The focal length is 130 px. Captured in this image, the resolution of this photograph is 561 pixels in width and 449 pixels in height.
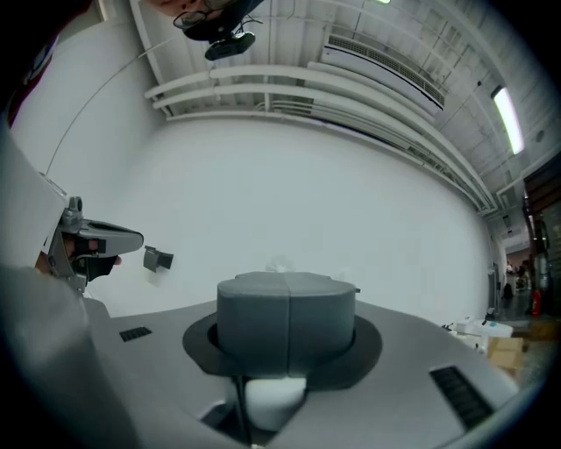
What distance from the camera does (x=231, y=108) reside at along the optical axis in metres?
1.145

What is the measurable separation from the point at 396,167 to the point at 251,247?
152.3cm

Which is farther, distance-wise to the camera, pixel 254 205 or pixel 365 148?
pixel 365 148

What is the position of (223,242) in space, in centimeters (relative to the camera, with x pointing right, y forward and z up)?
(-34.2, 73.4, -11.4)

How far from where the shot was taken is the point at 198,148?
0.956 metres

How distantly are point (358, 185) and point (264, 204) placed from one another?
719 millimetres

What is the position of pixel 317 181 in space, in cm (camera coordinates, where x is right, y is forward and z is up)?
(25.0, 90.2, 29.7)

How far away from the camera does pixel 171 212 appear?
765 mm

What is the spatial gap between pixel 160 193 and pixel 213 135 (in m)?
0.684

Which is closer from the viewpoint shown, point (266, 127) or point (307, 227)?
point (307, 227)

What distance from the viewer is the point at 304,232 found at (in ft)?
2.561

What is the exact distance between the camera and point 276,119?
110.8cm

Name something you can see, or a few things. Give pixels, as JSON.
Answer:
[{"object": "white handle", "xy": [273, 400]}]

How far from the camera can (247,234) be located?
757 millimetres

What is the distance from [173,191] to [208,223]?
43.1 cm

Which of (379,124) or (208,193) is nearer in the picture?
(208,193)

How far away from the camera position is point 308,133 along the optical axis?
3.479ft

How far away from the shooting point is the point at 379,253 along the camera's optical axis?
2.501 feet
